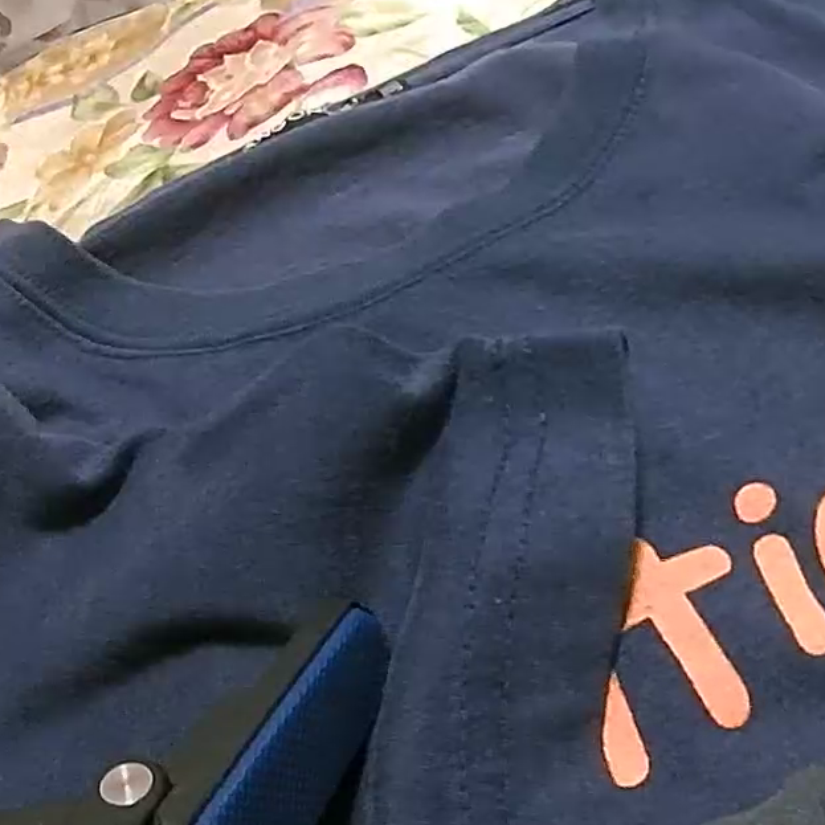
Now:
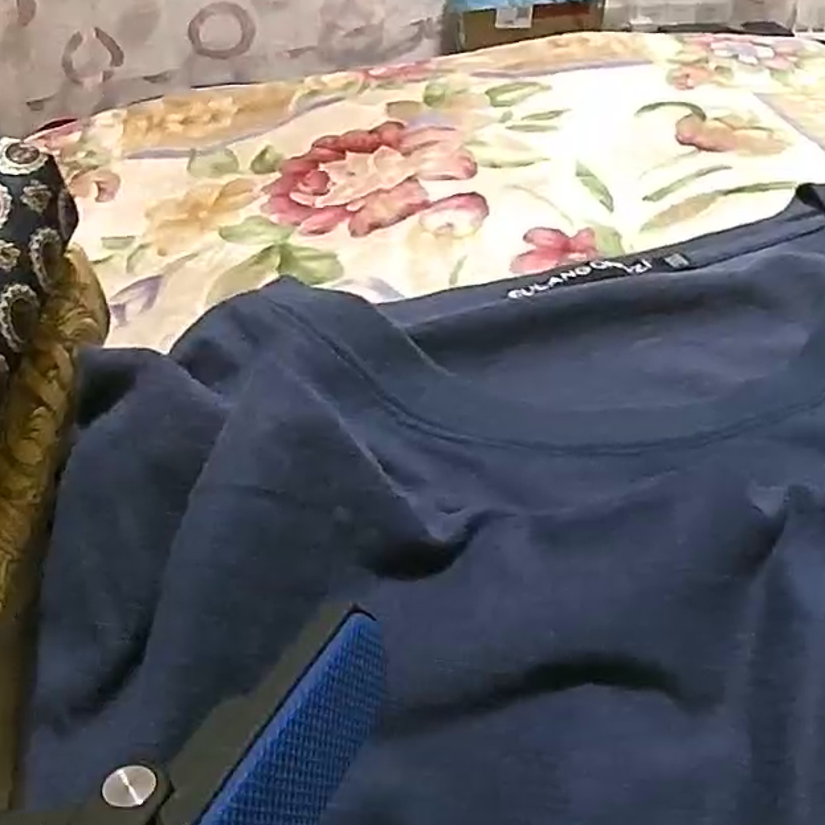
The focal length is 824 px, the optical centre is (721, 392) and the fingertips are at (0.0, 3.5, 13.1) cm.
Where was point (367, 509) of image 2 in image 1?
[8, 460]
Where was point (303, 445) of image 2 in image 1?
out of view
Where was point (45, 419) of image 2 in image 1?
out of view
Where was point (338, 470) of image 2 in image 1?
out of view
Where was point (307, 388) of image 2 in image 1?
out of view
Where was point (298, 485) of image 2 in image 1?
out of view
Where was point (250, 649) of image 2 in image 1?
out of view
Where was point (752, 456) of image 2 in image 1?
[434, 306]
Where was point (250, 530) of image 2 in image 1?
out of view
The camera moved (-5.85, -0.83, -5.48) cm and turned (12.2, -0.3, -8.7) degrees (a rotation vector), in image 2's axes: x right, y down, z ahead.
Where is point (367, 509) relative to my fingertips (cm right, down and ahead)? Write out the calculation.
In image 1: (8, 460)
Lens distortion: too large to triangulate
Estimated depth: about 16.1 cm
Right of the camera: about -7.5 cm
Down from the camera: about 2.5 cm
From the fingertips = (right, down, depth) - fingertips = (-7.5, 2.5, 16.1) - (0.0, 3.5, 13.1) = (-7.5, -1.0, 3.0) cm
If I closed now, would that point be between the fingertips? no
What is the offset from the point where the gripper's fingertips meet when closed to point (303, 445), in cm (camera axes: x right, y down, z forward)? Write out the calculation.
In image 1: out of view, so can't triangulate
Estimated depth: about 15.6 cm
Right of the camera: about -8.7 cm
Down from the camera: about 1.1 cm
From the fingertips = (right, down, depth) - fingertips = (-8.7, 1.1, 15.6) - (0.0, 3.5, 13.1) = (-8.7, -2.4, 2.5) cm
If I closed now, would that point be between the fingertips? no
